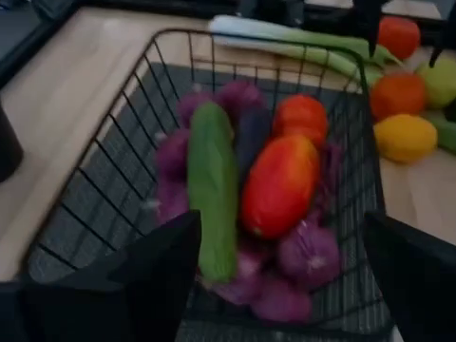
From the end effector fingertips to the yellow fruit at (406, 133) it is 318 millimetres.
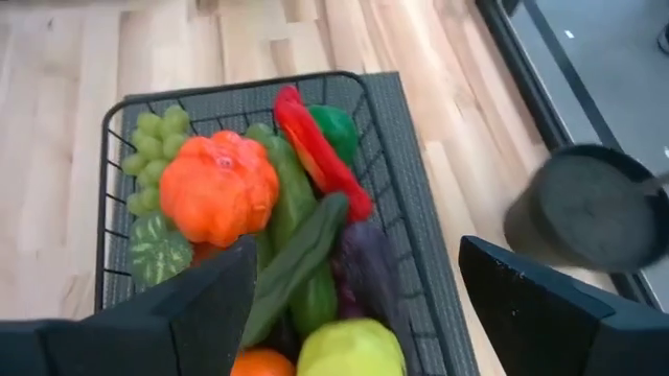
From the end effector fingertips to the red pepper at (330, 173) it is 161 millimetres.
